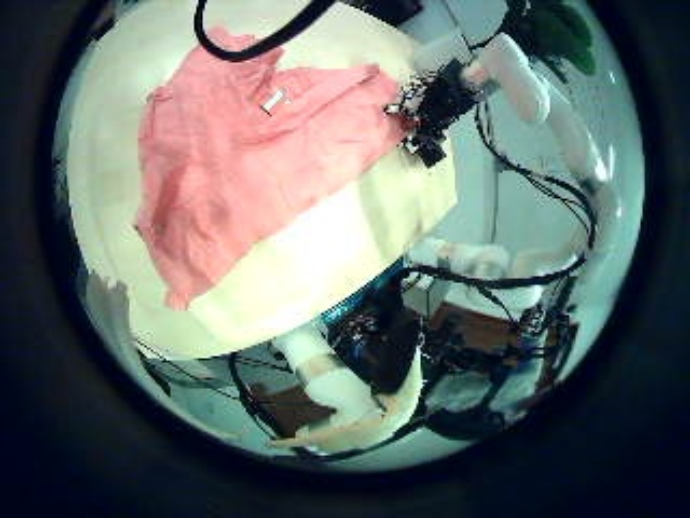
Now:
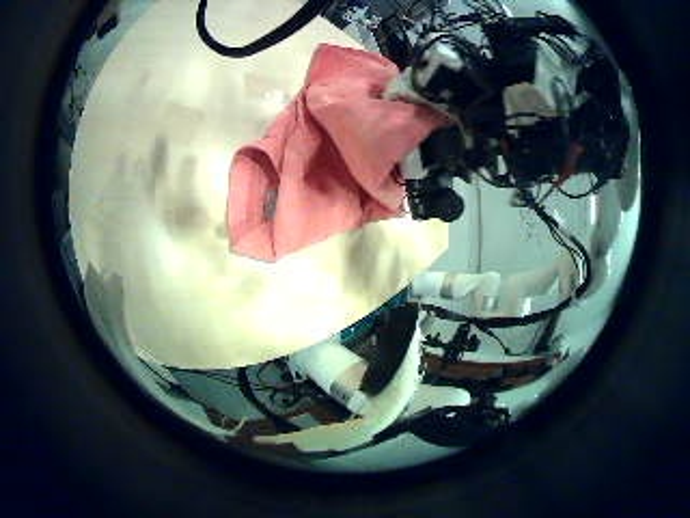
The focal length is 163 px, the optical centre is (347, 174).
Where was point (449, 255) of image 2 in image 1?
[463, 202]
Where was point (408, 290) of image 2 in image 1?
[404, 259]
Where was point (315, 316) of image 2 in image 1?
[275, 313]
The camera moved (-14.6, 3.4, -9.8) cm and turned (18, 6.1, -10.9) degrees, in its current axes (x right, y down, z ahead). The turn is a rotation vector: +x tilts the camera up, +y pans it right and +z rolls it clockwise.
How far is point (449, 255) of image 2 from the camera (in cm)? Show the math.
In image 1: (463, 202)
Lens distortion: too large to triangulate
Depth ≈ 108.9 cm
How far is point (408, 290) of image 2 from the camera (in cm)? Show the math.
In image 1: (404, 259)
Lens distortion: too large to triangulate
Depth ≈ 49.1 cm
